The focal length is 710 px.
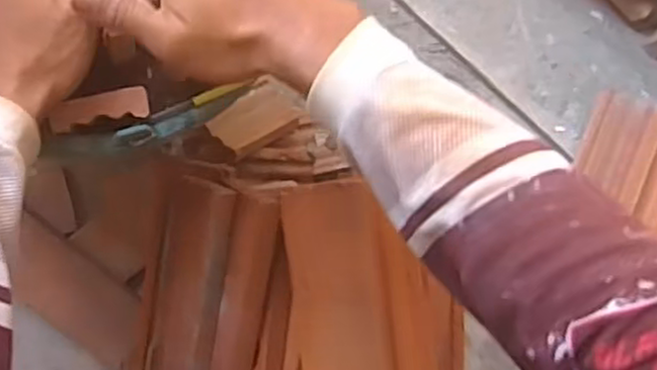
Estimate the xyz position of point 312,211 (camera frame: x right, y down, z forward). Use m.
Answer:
(-0.014, 0.019, 0.507)

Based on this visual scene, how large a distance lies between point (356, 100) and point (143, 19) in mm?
119

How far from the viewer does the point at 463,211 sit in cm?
34.7

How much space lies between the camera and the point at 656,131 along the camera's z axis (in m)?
0.751

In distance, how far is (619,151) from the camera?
0.752 meters

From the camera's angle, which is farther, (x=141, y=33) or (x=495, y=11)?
(x=495, y=11)

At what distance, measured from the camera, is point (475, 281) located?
13.93 inches

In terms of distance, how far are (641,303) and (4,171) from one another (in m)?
0.300

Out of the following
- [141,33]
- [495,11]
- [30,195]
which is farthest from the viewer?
[495,11]

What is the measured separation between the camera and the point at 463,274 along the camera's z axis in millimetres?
358

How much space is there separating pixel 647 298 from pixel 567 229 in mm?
41

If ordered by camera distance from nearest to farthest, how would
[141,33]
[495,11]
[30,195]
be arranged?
[141,33] → [30,195] → [495,11]

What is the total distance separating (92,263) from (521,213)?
40.8 centimetres

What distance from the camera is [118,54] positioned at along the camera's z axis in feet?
1.566

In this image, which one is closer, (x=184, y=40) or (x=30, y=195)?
(x=184, y=40)

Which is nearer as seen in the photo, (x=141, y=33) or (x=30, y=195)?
(x=141, y=33)

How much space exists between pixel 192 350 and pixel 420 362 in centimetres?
16.9

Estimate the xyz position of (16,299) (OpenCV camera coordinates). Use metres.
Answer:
(-0.277, 0.101, 0.590)

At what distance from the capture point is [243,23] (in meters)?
0.371

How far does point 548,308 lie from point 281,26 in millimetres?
185

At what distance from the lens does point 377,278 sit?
0.501m

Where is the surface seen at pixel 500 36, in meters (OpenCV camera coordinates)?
(0.165, -0.148, 0.765)

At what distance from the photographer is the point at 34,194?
599mm
